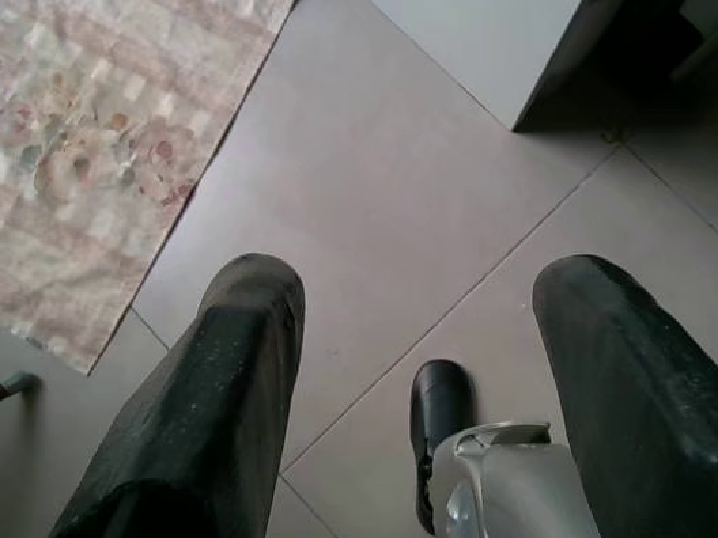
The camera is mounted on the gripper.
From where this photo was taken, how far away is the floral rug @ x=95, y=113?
About 71.8 cm from the camera.
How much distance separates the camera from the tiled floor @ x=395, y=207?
67.0 cm from the camera.
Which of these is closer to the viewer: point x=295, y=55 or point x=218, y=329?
Going with point x=218, y=329.
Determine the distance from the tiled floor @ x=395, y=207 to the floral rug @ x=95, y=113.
About 40.2 cm.
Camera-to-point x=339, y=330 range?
The depth is 67.1 cm.
